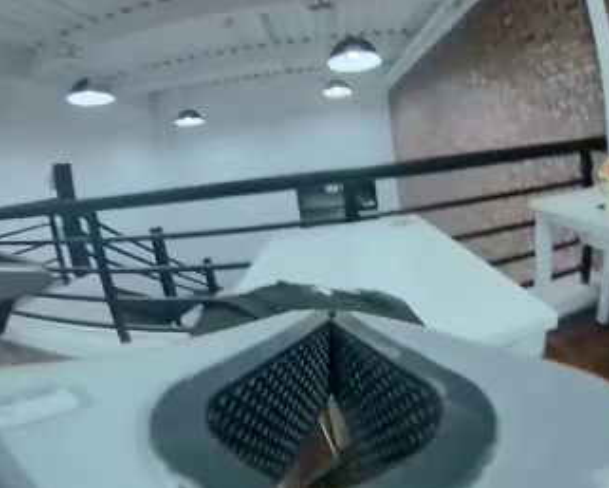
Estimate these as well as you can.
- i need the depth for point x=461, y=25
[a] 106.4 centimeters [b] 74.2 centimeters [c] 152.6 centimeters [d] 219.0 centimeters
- d
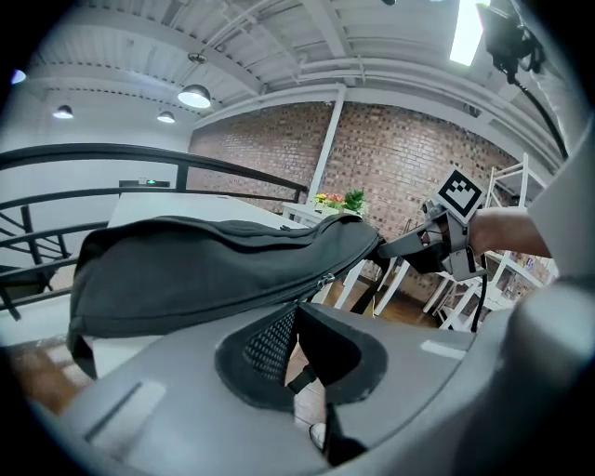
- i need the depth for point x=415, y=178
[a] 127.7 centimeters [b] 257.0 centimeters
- a
